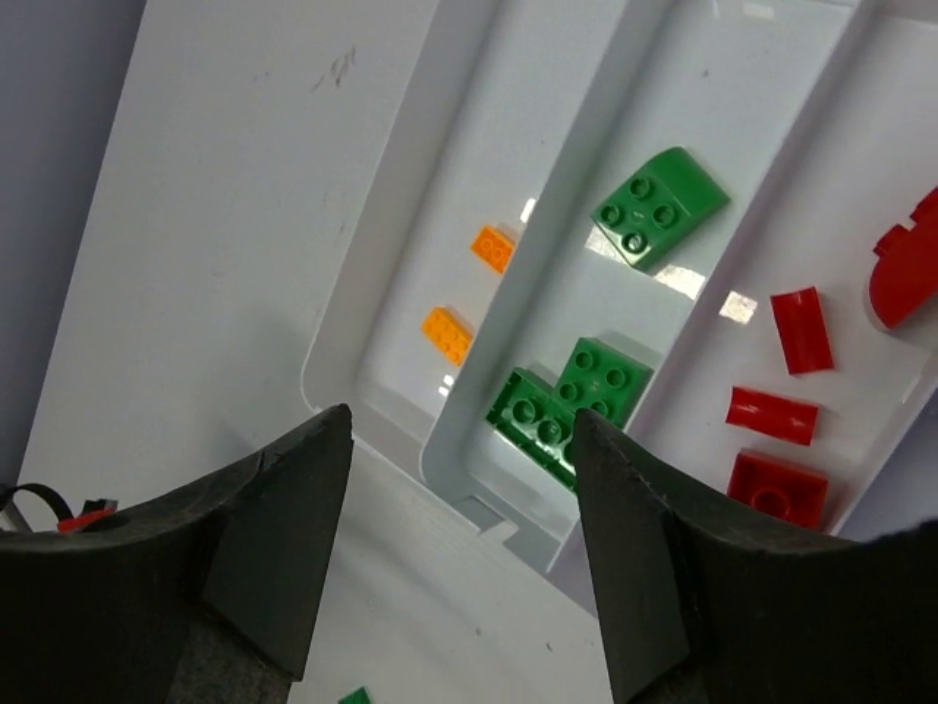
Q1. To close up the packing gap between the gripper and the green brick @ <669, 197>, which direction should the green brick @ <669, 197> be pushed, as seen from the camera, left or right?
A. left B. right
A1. A

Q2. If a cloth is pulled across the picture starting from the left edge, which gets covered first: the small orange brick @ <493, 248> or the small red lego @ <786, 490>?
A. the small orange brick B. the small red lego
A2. A

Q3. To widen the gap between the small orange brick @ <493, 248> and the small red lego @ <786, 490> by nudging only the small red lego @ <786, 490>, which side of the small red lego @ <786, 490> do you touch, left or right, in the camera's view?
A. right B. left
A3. B

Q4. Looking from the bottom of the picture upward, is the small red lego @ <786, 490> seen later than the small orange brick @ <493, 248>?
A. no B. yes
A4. A

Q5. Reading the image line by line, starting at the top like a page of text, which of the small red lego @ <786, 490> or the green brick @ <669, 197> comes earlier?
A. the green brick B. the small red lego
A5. A

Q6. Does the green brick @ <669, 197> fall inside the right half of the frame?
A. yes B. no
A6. A

